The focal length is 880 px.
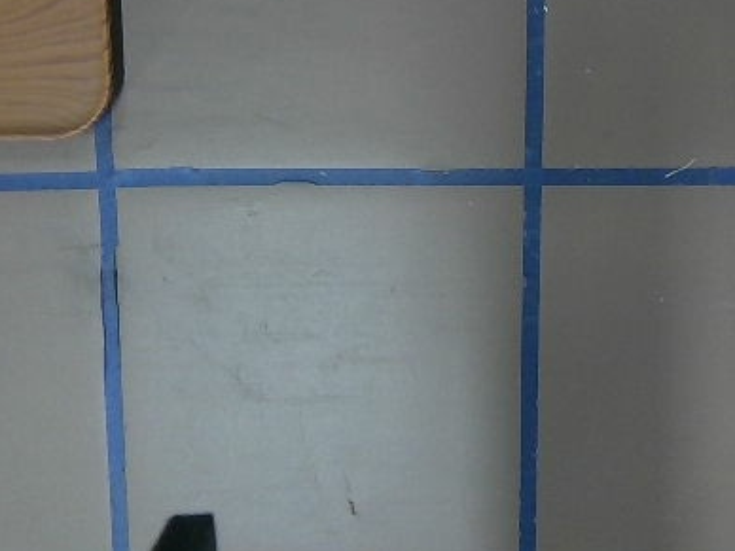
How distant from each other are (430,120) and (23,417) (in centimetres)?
29.5

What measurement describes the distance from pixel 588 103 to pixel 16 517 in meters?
0.413

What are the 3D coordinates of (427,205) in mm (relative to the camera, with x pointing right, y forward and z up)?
(34, 491, 40)

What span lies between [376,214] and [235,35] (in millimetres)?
127

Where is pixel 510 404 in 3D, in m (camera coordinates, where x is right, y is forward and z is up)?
(0.083, 0.509, -0.074)

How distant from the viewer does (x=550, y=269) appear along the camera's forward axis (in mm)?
492

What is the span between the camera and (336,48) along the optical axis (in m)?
0.479

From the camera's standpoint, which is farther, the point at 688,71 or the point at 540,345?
the point at 540,345

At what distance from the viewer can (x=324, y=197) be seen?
49.5 cm

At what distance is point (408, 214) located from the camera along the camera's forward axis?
49.3 cm

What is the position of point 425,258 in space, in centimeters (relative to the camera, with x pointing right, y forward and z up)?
(3.3, 49.7, 1.0)

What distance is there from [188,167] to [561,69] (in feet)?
0.708

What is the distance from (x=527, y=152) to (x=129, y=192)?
0.226 m

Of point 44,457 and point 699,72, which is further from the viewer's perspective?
point 44,457

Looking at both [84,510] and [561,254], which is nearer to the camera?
[561,254]

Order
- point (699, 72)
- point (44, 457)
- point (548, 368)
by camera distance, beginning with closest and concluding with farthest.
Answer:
point (699, 72) < point (548, 368) < point (44, 457)

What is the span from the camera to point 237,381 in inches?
20.40

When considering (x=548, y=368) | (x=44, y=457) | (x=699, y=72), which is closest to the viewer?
(x=699, y=72)

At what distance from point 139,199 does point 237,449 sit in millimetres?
156

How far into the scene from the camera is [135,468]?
53.3 cm

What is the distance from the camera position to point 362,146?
1.601 feet

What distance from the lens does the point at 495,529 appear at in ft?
1.716

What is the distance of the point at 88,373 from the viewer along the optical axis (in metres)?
0.524
